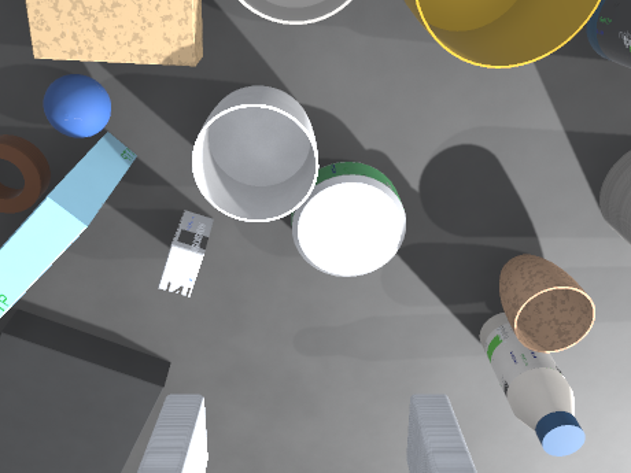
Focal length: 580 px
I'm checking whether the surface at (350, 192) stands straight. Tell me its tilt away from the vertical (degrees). 90
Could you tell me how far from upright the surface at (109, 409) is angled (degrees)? 90
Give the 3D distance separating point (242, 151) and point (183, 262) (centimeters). 9.2
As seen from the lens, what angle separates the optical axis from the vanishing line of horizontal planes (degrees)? 62
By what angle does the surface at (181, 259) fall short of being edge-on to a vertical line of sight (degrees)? 90
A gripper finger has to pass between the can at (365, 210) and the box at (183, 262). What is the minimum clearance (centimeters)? 6.2
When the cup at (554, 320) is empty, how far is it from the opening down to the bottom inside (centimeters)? 6.2
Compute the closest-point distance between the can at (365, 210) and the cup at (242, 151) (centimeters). 0.6
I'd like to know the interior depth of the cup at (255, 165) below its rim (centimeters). 5.4
